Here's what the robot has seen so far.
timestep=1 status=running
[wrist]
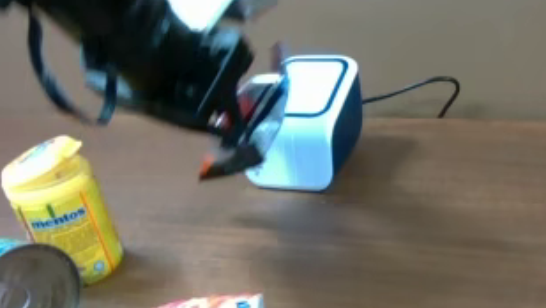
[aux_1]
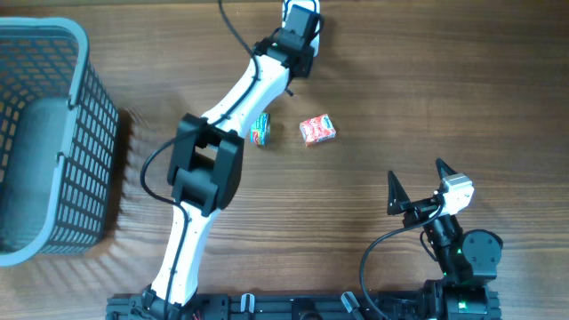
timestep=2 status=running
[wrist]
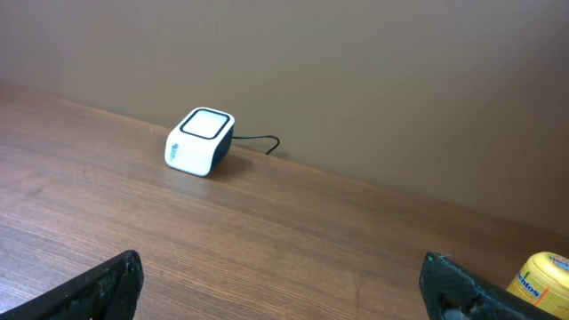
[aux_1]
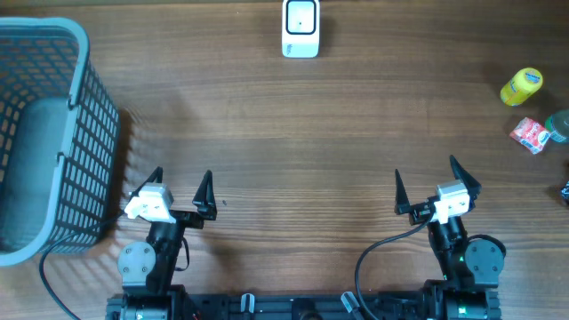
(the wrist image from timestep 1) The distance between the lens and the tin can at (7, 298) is 371 millimeters.
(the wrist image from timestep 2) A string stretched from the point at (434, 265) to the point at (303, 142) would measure 562 millimeters.
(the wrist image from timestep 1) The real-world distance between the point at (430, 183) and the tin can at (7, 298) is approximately 323 millimeters.
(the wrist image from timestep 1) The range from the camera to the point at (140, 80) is 372 millimeters.
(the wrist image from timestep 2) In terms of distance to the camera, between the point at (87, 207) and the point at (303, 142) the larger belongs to the point at (303, 142).
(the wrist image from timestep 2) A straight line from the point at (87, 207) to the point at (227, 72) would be 376 millimeters long.
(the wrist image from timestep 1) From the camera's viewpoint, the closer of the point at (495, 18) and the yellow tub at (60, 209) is the yellow tub at (60, 209).
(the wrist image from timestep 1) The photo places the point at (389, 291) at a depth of 376 millimeters.
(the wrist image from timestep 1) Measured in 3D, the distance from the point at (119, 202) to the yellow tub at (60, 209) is 154 millimeters.
